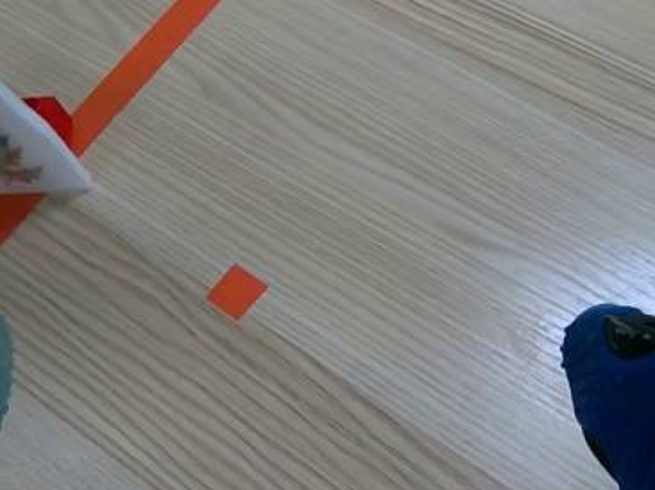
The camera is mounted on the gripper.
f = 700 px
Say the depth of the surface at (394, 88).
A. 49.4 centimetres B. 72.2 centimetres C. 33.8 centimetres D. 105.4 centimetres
C. 33.8 centimetres
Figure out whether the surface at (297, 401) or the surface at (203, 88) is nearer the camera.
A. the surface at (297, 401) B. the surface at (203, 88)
A. the surface at (297, 401)
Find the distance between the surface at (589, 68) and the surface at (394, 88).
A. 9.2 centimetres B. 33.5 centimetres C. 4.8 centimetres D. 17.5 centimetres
A. 9.2 centimetres
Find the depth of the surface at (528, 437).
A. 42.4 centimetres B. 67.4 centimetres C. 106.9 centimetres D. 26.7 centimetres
D. 26.7 centimetres
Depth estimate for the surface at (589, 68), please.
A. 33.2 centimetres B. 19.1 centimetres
A. 33.2 centimetres
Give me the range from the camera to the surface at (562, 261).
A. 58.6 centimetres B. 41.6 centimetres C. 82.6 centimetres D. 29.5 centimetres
D. 29.5 centimetres
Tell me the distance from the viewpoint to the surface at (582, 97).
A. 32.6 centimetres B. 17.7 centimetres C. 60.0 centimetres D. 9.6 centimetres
A. 32.6 centimetres
